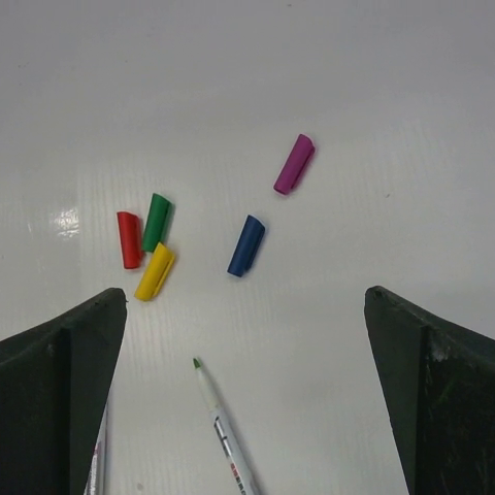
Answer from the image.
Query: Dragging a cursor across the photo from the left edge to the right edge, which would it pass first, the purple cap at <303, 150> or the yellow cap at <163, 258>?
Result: the yellow cap
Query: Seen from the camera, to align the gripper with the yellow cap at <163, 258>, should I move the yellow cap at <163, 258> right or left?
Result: right
